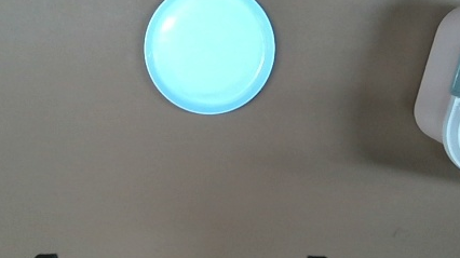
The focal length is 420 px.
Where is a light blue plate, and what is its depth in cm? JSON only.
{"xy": [208, 36], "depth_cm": 60.6}
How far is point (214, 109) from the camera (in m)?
0.619
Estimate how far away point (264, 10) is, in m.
0.604
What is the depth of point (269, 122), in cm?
63.5
